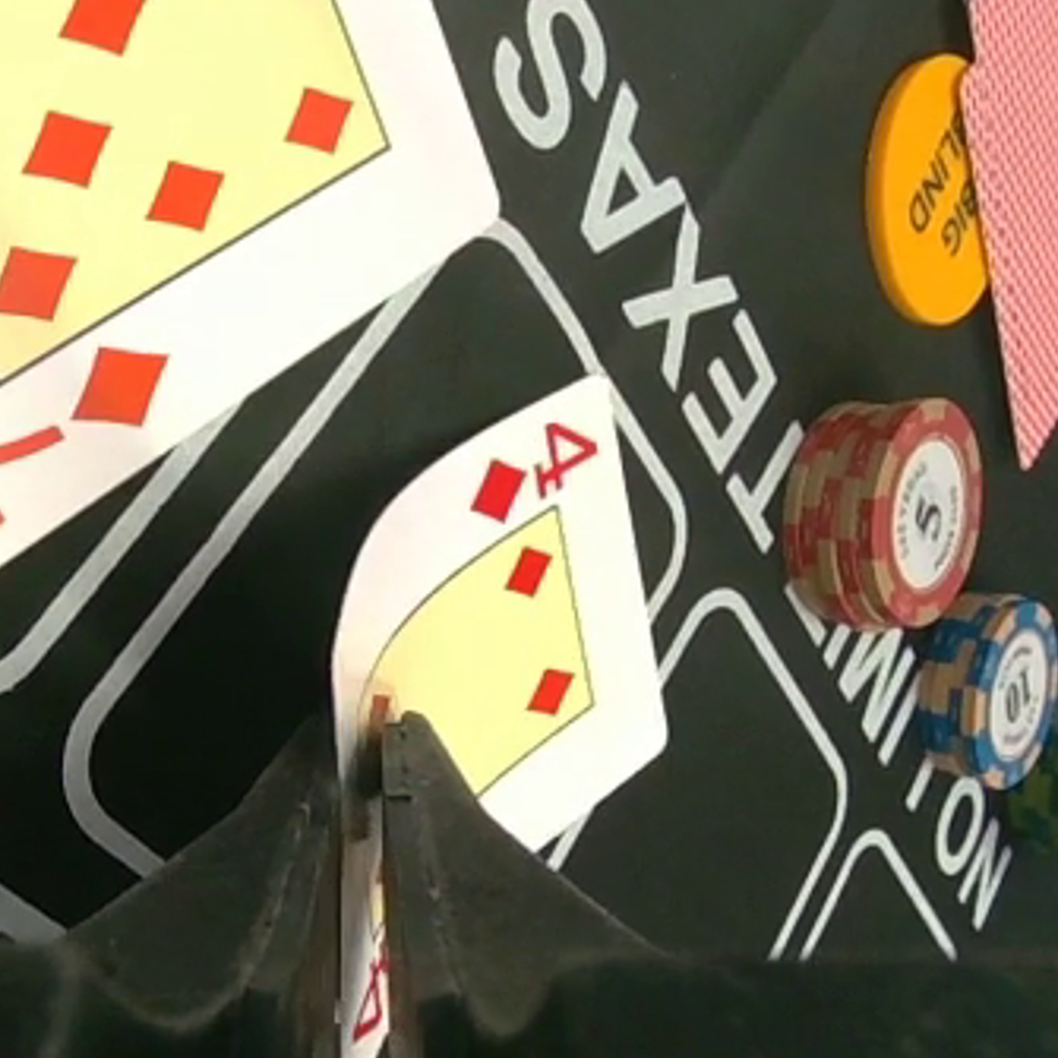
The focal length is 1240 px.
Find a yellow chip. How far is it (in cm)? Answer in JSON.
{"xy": [926, 244], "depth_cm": 23.0}
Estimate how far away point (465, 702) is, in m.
0.159
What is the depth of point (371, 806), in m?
0.145
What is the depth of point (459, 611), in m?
0.156
